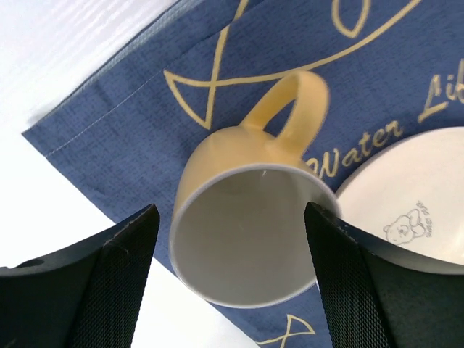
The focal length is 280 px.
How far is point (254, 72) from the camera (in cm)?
19.0
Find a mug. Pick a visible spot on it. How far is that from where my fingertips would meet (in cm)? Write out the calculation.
Where the fingertips would meet: pixel (230, 210), depth ~ 14.9 cm
Mug: pixel (239, 248), depth ~ 17.3 cm
Ahead = object depth - fingertip depth = 17.3 - 14.9 = 2.4 cm
Right of the fingertips ~ 0.5 cm
Down from the fingertips ~ 2.6 cm
Total distance = sqrt(ahead**2 + right**2 + down**2) = sqrt(2.4**2 + 0.5**2 + 2.6**2) = 3.6 cm
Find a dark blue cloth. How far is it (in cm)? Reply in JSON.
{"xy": [123, 138], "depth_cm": 19.8}
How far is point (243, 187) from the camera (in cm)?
21.6
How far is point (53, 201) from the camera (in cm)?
21.9
